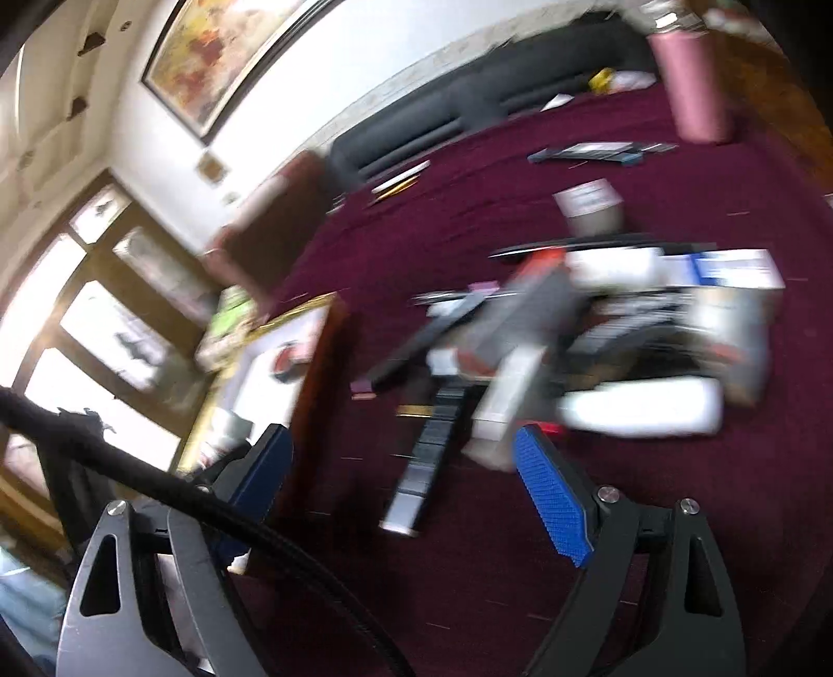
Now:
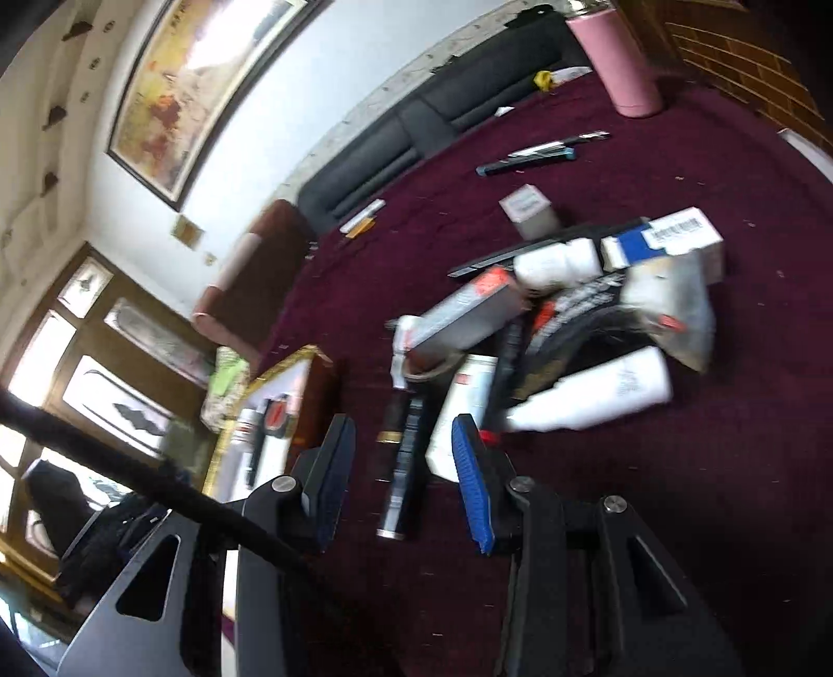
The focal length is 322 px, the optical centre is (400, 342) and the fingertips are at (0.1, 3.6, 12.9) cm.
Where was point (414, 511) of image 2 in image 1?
[432, 501]
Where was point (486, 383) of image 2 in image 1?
[530, 373]
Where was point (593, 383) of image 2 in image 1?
[645, 395]
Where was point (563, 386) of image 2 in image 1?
[612, 391]
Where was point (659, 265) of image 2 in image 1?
[726, 296]
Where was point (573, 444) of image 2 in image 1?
[619, 450]
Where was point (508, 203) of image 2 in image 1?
[563, 196]
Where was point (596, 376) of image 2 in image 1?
[649, 389]
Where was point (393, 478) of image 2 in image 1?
[410, 454]
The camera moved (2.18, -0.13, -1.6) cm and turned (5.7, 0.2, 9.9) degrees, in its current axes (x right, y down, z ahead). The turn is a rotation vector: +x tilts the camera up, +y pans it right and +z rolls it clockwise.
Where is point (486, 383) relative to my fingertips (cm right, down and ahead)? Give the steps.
In image 1: (530, 373)
Lens distortion: too large to triangulate
Depth: about 19.2 cm
Right of the camera: about 5.3 cm
Down from the camera: about 2.5 cm
Offset = (right, down, depth) - fingertips = (5.3, 2.5, 19.2) - (0.1, 3.6, 12.9) = (5.2, -1.1, 6.3) cm
Would closing now pinch that exact spot? no
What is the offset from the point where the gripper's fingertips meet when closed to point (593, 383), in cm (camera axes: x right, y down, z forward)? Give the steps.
In image 1: (645, 395)
Lens distortion: too large to triangulate
Depth: about 13.1 cm
Right of the camera: about 9.1 cm
Down from the camera: about 1.9 cm
Offset = (right, down, depth) - fingertips = (9.1, 1.9, 13.1) - (0.1, 3.6, 12.9) = (9.0, -1.7, 0.2) cm
Would closing now pinch that exact spot? no
